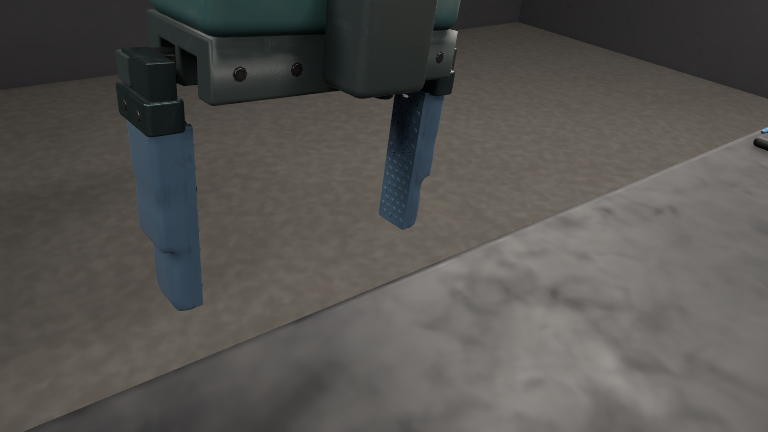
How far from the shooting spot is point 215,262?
1.565m

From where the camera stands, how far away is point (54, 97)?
2.568m

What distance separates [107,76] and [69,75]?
180 millimetres

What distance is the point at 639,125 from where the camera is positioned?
8.633ft

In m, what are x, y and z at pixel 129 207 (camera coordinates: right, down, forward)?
(-0.878, -0.029, 1.789)

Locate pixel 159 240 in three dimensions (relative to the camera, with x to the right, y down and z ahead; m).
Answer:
(-0.078, 0.009, 0.180)

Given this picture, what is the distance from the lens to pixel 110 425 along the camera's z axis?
254mm

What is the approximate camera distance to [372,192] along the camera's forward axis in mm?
1952

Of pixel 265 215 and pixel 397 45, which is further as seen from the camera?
pixel 265 215

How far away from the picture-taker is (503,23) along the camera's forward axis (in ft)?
14.267

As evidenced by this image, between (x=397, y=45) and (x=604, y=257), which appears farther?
(x=604, y=257)

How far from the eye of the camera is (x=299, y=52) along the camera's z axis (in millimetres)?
169

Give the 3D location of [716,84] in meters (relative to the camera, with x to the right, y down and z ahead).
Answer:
(2.087, -0.825, 3.256)

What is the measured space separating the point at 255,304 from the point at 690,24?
10.911 ft

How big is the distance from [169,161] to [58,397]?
125.0 cm

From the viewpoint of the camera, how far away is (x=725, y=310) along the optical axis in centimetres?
34.6

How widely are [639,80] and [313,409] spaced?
11.581 feet

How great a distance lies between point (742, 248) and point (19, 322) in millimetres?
1543

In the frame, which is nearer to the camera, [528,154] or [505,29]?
[528,154]

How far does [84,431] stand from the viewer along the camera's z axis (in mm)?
251

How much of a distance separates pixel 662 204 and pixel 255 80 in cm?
41.3

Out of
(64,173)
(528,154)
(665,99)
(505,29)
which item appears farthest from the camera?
(505,29)

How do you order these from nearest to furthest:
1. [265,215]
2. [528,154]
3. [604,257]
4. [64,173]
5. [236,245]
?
1. [604,257]
2. [236,245]
3. [265,215]
4. [64,173]
5. [528,154]
